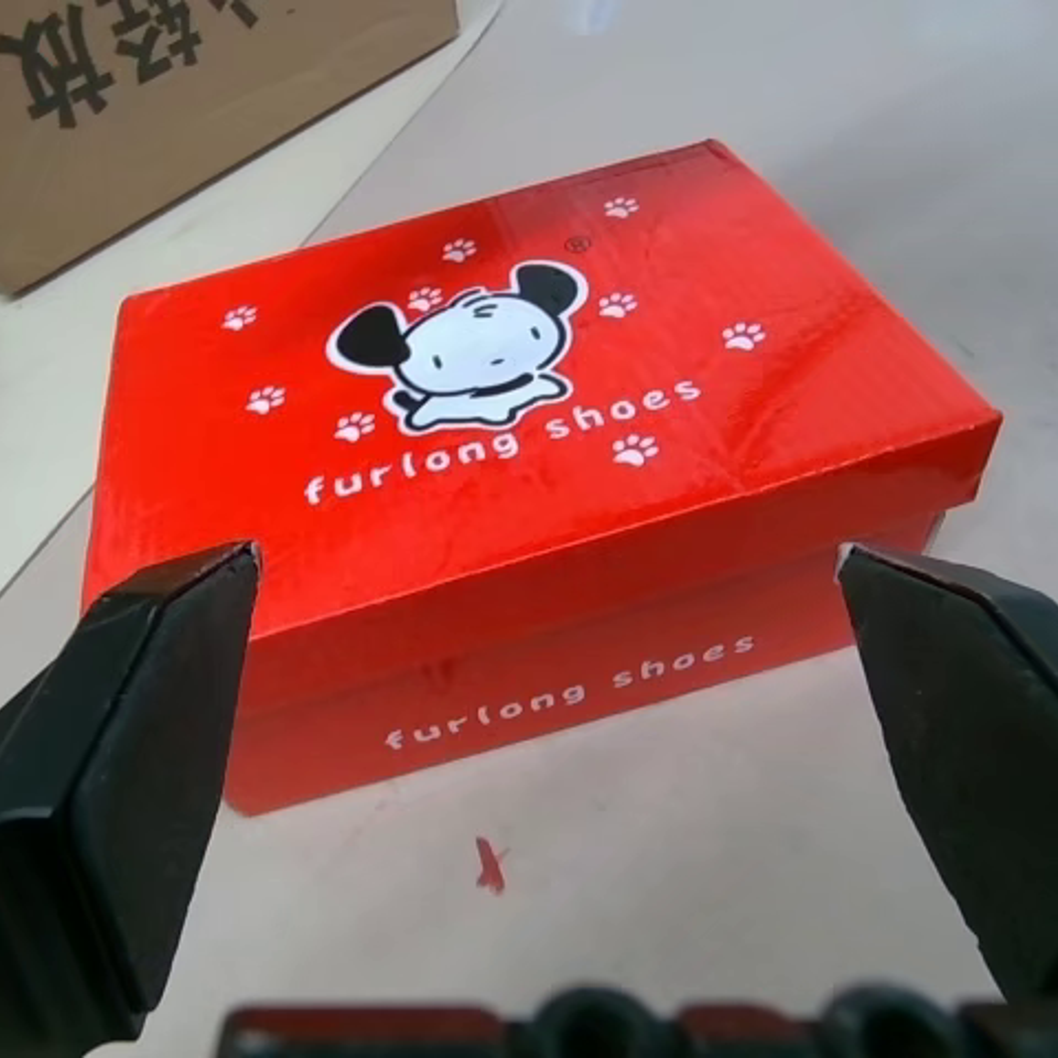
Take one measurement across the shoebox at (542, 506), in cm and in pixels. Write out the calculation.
Real span ≈ 15.8 cm
Endpoints: (460, 208), (601, 715)
Span in pixels = √((601 − 460)² + (715 − 208)²) = 526 px
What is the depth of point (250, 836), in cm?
23.7
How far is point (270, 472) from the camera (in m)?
0.203
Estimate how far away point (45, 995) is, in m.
0.063
